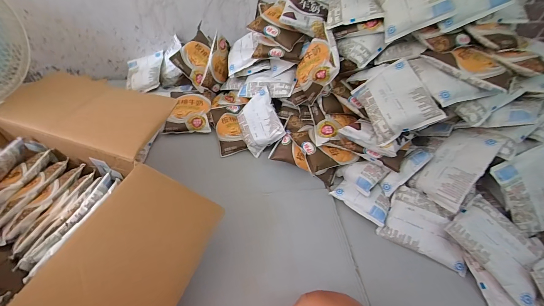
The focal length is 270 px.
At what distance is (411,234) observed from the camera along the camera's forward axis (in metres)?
0.40

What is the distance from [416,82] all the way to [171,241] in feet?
1.35

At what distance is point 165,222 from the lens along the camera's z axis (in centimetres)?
31.8

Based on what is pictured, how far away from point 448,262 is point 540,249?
0.12m

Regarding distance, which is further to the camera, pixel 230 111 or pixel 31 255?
pixel 230 111

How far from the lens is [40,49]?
63.4cm

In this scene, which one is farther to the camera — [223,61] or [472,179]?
[223,61]

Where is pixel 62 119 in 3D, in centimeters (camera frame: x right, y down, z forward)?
(-31.6, -5.0, 40.1)

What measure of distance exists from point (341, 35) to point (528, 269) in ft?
1.43

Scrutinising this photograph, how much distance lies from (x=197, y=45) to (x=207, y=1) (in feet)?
0.34

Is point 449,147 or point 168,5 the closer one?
point 449,147

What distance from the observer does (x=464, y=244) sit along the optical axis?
0.37m

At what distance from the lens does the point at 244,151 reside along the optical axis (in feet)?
1.75

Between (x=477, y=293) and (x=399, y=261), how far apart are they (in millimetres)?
101

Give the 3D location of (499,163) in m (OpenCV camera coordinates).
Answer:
(0.333, 0.015, 0.388)

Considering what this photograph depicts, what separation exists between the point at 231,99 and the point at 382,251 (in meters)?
0.43

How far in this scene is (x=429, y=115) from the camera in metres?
0.37

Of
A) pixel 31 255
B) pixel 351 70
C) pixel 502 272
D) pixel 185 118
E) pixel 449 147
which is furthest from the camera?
pixel 185 118

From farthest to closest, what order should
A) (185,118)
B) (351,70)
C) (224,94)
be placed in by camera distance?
1. (224,94)
2. (185,118)
3. (351,70)

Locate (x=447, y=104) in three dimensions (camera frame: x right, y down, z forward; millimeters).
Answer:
(246, -68, 371)

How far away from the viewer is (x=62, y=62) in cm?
66.1

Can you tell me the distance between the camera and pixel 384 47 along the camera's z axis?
462 millimetres

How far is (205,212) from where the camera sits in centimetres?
34.0
